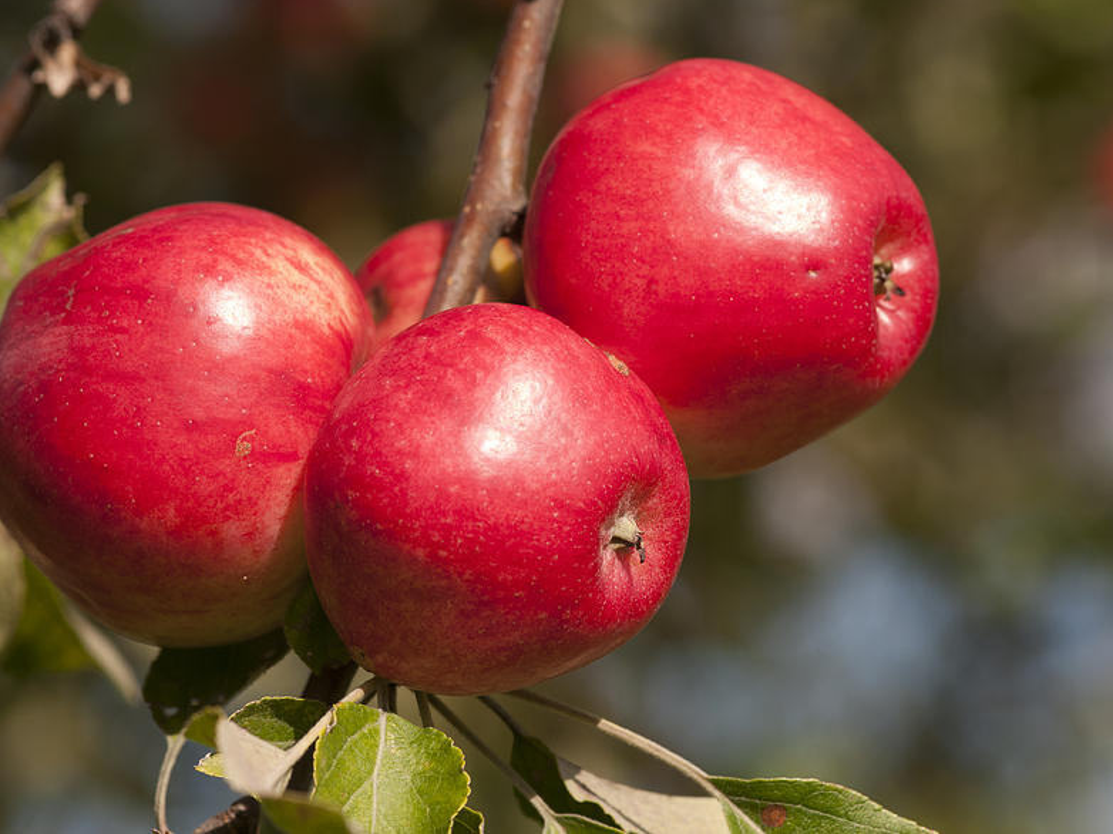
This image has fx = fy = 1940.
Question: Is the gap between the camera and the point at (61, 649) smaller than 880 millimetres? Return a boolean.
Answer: true

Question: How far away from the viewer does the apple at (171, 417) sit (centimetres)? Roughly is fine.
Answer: 31

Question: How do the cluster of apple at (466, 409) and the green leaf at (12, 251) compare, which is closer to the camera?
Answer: cluster of apple

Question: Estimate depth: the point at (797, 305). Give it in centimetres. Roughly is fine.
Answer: 32

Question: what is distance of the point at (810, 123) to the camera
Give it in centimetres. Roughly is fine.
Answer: 34

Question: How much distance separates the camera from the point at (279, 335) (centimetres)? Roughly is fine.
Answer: 32

